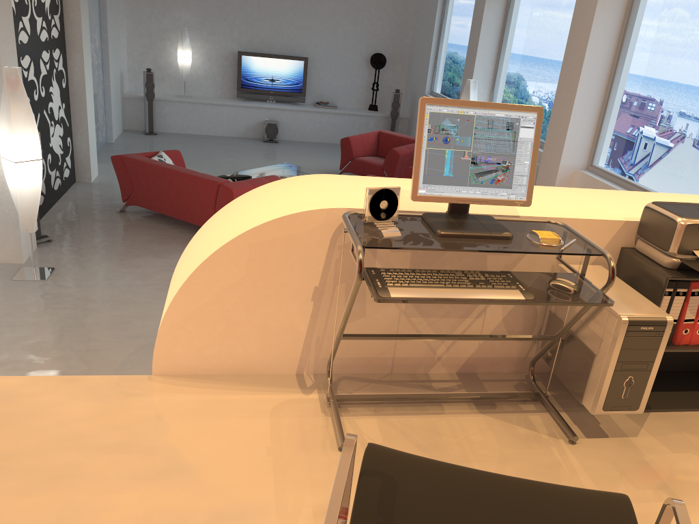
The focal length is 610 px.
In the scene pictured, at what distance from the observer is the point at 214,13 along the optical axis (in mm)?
11489

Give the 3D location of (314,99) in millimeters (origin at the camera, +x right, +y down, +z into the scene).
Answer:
(-721, -3323, 12409)

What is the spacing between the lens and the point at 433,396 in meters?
2.43

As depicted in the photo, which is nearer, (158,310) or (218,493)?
(218,493)

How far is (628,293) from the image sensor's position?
228cm

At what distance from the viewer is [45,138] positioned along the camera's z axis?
6.77 metres

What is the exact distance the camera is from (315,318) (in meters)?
2.46

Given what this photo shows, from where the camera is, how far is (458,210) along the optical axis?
2.30 meters

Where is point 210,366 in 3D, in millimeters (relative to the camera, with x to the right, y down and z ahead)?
(-565, 424, 2463)

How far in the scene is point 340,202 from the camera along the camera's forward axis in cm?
236

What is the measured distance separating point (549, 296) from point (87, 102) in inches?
290

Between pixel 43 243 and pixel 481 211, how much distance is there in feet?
16.8

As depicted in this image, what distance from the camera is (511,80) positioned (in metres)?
7.97

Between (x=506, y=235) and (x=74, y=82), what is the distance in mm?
7135

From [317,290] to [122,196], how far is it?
530cm

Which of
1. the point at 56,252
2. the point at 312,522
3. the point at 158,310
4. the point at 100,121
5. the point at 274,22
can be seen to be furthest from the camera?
the point at 274,22

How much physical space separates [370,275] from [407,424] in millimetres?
667

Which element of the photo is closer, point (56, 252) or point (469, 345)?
point (469, 345)

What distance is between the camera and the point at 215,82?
12.0 meters

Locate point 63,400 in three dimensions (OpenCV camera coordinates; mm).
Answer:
(-1055, 510, 2235)

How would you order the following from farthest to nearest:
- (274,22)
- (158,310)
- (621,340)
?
(274,22), (158,310), (621,340)

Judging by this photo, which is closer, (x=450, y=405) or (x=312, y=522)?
(x=312, y=522)

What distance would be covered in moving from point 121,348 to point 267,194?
2458 mm
